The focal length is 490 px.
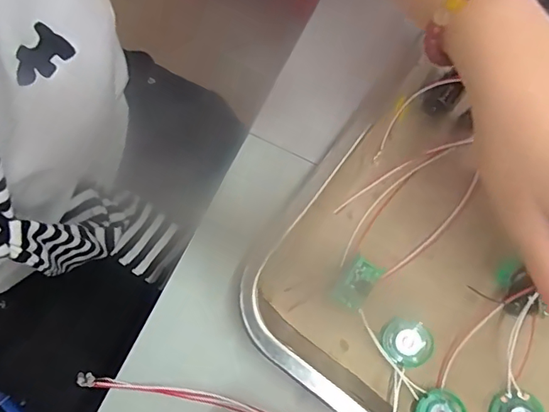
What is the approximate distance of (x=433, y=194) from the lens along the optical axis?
305 mm

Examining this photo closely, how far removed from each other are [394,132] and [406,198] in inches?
1.70

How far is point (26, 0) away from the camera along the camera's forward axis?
0.223 meters

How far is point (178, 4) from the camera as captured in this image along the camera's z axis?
121.3cm

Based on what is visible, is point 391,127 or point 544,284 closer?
point 544,284

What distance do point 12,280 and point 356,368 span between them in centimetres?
30.9

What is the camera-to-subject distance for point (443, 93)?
309 mm

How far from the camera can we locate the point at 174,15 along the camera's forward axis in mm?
1229

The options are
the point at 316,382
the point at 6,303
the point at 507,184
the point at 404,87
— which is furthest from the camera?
the point at 6,303

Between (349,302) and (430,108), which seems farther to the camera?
(430,108)

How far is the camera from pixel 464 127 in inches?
12.52

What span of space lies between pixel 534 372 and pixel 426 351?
6.6cm

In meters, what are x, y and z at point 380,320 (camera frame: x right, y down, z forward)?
(0.063, 0.068, 0.291)

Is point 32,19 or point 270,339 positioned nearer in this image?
point 32,19

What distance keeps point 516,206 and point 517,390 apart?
11.7cm

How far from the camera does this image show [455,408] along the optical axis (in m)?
0.275

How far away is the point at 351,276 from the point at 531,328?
0.359ft

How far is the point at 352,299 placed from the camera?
0.935 feet

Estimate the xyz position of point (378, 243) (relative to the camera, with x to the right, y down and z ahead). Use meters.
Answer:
(0.064, 0.023, 0.304)

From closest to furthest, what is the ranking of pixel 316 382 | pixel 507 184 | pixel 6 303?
pixel 507 184 → pixel 316 382 → pixel 6 303

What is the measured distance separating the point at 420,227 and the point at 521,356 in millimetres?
93

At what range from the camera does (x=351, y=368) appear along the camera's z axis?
28.5cm

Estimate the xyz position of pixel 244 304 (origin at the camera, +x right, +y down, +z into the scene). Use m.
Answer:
(-0.017, 0.055, 0.276)
